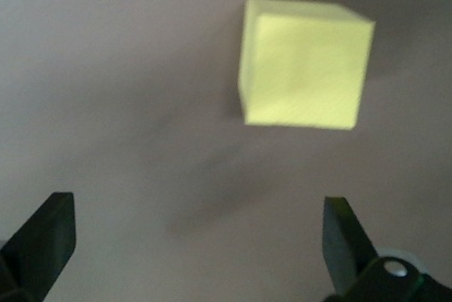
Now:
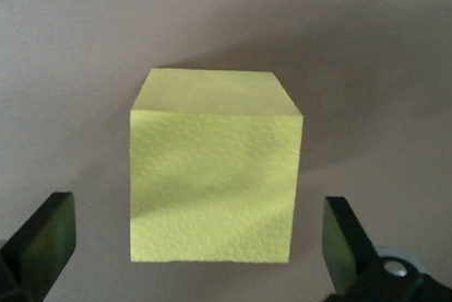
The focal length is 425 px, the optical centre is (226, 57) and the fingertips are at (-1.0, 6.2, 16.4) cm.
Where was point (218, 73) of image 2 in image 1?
[301, 1]
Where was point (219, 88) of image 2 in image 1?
[307, 7]
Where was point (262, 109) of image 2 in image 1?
[343, 18]
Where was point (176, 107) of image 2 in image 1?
[284, 13]
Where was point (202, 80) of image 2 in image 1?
[292, 3]
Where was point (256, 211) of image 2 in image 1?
[331, 97]
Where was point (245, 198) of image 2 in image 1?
[324, 86]
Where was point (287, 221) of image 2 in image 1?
[354, 103]
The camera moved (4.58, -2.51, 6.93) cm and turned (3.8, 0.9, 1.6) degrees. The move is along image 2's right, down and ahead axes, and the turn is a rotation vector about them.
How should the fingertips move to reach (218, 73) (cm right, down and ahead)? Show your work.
Match in image 1: (301, 1)
Lens distortion: small
Corrected for the turn = (301, 1) rotated by (-3.8, -0.9, -1.6) degrees = (292, 28)
Shift in x = 292 − 218 = 74 px
Pixels from centre = 292 − 226 = 66 px
Depth = (focal length × move right − pixels from centre × move ahead) / shift = (425 × 4.58 − 66 × 6.93) / 74 = (1946.5 − 457.38) / 74 = 1489.12 / 74 = 20.1 cm
Right of the camera = (x − centre x) × depth / focal length = (218 − 226) × 20.1 / 425 = -0.4 cm
Down from the camera = (y − centre y) × depth / focal length = (73 − 57) × 20.1 / 425 = 0.8 cm
From the fingertips = (right, down, depth) − fingertips = (-0.4, 0.8, 20.1) − (-1.0, 6.2, 16.4) = (0.6, -5.4, 3.7) cm
Between the fingers? no
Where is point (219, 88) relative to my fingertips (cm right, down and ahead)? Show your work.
Match in image 1: (307, 7)
Lens distortion: small
Corrected for the turn = (307, 7) rotated by (-3.8, -0.9, -1.6) degrees = (299, 33)
Shift in x = 299 − 219 = 80 px
Pixels from centre = 299 − 226 = 73 px
Depth = (focal length × move right − pixels from centre × move ahead) / shift = (425 × 4.58 − 73 × 6.93) / 80 = (1946.5 − 505.89) / 80 = 1440.61 / 80 = 18.0 cm
Right of the camera = (x − centre x) × depth / focal length = (219 − 226) × 18.0 / 425 = -0.3 cm
Down from the camera = (y − centre y) × depth / focal length = (88 − 57) × 18.0 / 425 = 1.3 cm
From the fingertips = (right, down, depth) − fingertips = (-0.3, 1.3, 18.0) − (-1.0, 6.2, 16.4) = (0.7, -4.9, 1.6) cm
Between the fingers? no
